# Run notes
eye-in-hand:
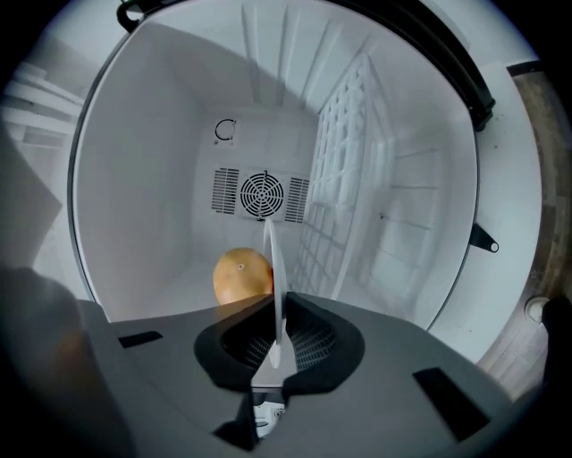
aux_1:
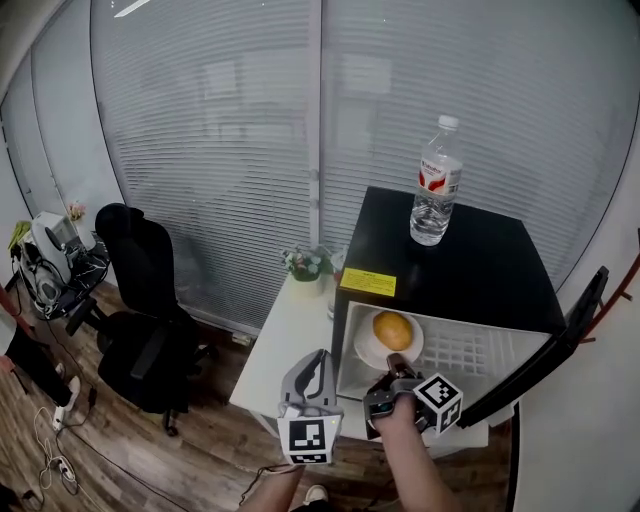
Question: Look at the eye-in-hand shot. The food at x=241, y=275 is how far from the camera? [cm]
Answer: 10.9

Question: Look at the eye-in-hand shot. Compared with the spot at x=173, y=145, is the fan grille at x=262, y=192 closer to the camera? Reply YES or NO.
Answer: NO

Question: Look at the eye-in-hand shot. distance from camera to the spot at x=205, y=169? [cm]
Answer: 22.7

